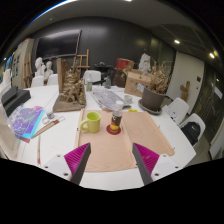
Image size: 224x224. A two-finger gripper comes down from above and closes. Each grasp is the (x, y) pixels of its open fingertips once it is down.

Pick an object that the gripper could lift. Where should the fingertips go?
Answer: [[112, 106], [124, 110]]

